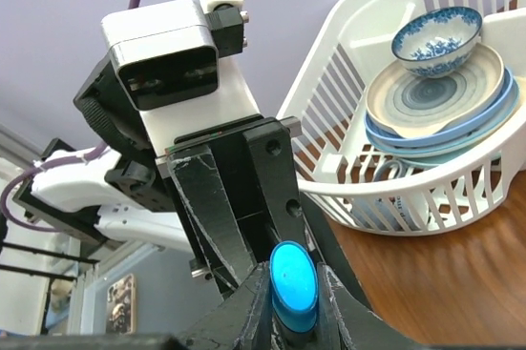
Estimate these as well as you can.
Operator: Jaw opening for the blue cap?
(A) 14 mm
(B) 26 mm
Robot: (A)
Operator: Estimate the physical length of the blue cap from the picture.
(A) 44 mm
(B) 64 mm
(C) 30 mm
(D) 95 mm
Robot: (C)
